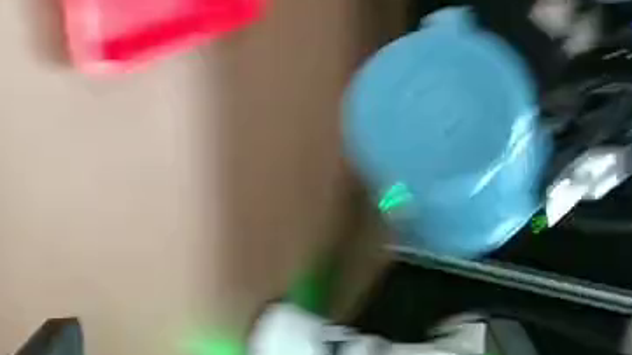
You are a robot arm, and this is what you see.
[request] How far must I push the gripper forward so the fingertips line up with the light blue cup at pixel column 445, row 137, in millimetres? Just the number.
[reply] 168
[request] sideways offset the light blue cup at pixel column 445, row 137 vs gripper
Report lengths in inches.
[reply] right by 2.4
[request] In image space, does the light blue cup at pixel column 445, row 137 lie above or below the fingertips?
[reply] above
